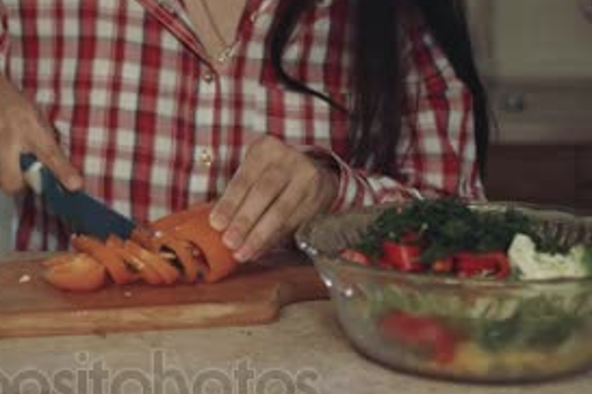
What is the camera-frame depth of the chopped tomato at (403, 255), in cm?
110.5
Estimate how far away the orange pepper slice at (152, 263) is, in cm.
128.7
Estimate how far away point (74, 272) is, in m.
1.271
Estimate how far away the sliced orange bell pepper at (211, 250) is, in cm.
132.8
